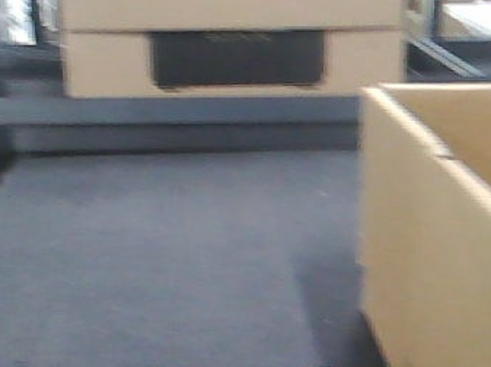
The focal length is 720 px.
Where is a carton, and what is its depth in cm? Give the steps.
Pixel: (177, 9)
Edges: (60, 11), (404, 7)
Span in pixels = √((404 − 60)² + (11 − 7)²) = 344 px
True span ≈ 49.8 cm
Depth = focal length × true span ÷ span in pixels = 720 × 49.8 ÷ 344 = 104.2 cm
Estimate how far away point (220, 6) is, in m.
1.02
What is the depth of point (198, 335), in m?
0.60
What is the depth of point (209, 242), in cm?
78.0
